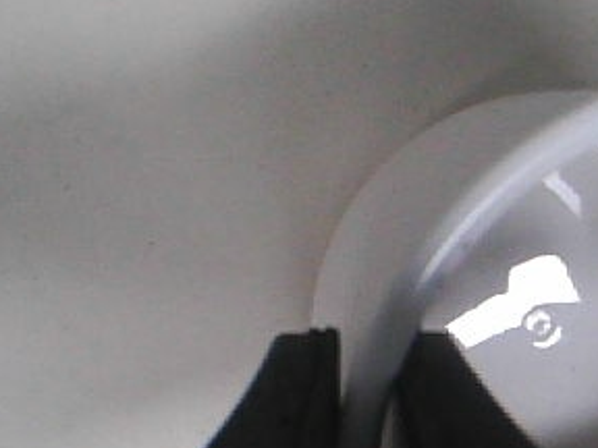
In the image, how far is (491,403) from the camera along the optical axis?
0.100 m

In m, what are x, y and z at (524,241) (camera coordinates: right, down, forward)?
(0.042, 0.003, 0.188)

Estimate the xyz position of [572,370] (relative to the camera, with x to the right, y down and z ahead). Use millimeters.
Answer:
(52, 28, 193)

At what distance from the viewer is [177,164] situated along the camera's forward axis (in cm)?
18.1

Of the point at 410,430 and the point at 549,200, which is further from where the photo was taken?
the point at 549,200

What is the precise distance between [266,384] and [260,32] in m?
0.090

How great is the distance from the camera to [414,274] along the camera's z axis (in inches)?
4.14

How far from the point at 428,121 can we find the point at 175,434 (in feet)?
0.238

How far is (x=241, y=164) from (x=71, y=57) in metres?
0.034

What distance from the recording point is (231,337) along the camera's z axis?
0.606ft

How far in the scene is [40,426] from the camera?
18.1 centimetres

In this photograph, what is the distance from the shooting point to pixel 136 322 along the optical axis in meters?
0.182

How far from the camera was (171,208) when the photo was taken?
0.594 ft

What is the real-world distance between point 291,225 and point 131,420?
0.144ft

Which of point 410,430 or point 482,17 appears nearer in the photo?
point 410,430

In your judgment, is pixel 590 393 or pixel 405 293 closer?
pixel 405 293

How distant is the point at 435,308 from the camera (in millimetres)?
189

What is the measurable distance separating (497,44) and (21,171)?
0.089 m

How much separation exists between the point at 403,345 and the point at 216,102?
85 mm

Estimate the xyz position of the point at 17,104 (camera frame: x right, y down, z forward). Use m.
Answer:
(-0.048, -0.020, 0.176)

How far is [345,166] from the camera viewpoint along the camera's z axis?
0.185 meters
